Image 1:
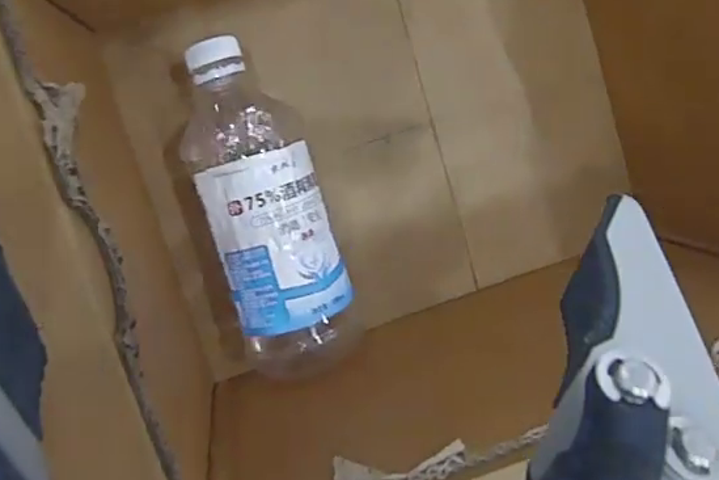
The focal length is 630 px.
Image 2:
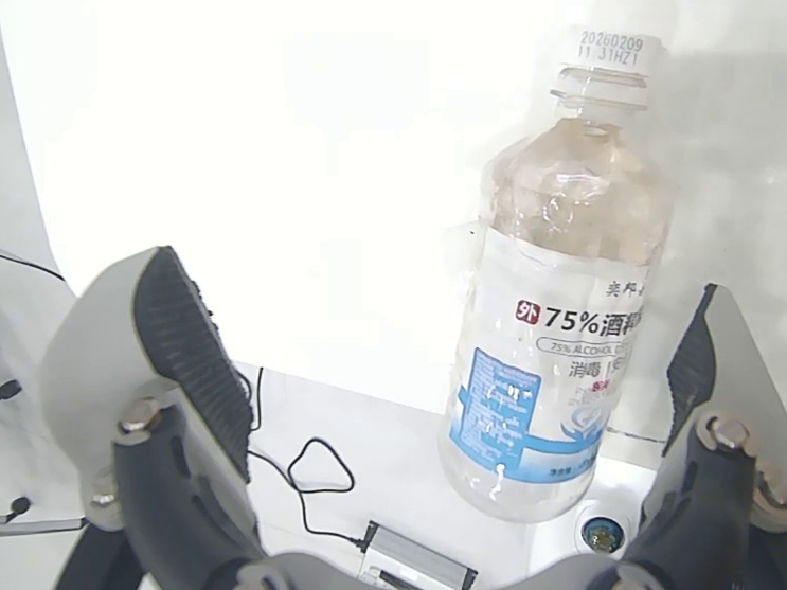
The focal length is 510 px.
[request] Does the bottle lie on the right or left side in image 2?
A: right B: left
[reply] A
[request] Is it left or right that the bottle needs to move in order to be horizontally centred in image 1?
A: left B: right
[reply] B
